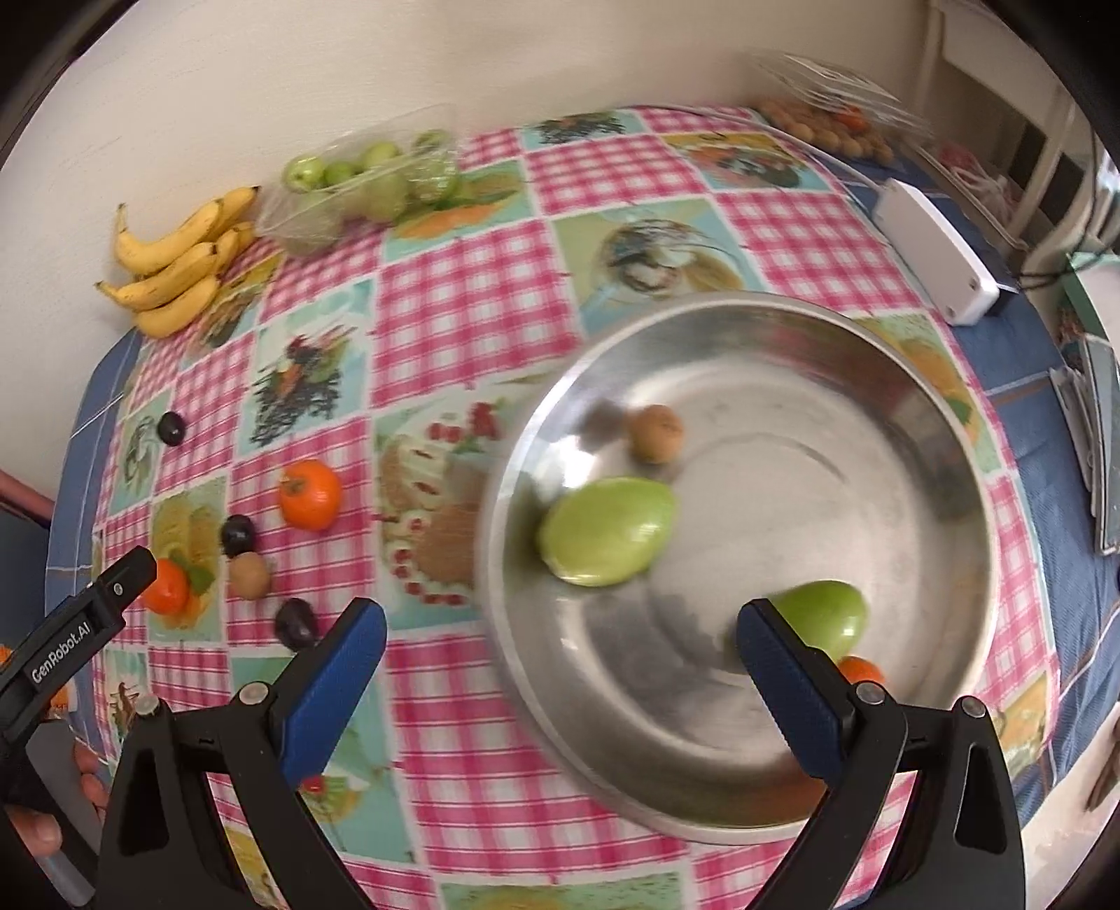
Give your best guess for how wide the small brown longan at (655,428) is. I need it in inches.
roughly 0.9 in
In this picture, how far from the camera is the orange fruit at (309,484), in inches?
I'd say 7.3 in.
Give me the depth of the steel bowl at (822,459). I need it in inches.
About 7.0 in from the camera.
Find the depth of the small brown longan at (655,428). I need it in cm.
Close to 17.4 cm.
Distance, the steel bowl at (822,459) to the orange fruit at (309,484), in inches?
Looks like 9.8 in.
